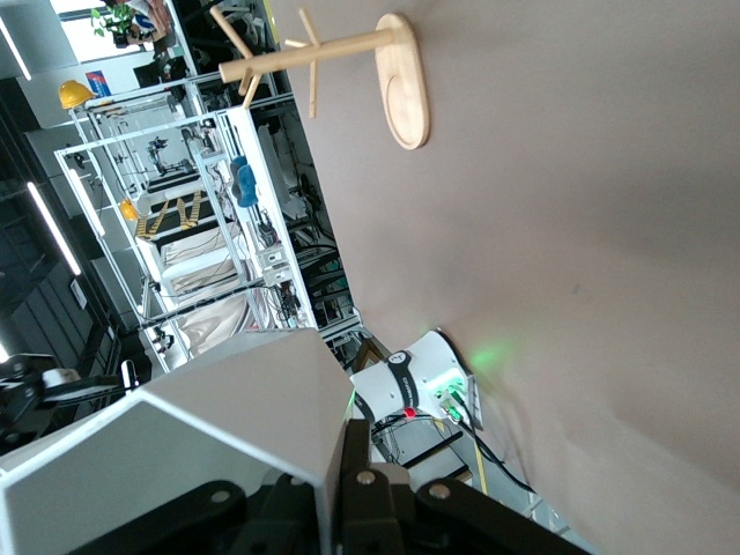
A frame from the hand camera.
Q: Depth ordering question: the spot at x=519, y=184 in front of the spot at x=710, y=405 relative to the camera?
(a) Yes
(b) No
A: b
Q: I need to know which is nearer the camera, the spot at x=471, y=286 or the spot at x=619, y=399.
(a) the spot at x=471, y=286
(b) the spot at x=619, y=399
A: b
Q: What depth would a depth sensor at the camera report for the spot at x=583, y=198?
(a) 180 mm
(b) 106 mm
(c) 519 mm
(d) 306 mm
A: c
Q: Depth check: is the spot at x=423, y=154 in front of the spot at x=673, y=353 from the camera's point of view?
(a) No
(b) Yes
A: a
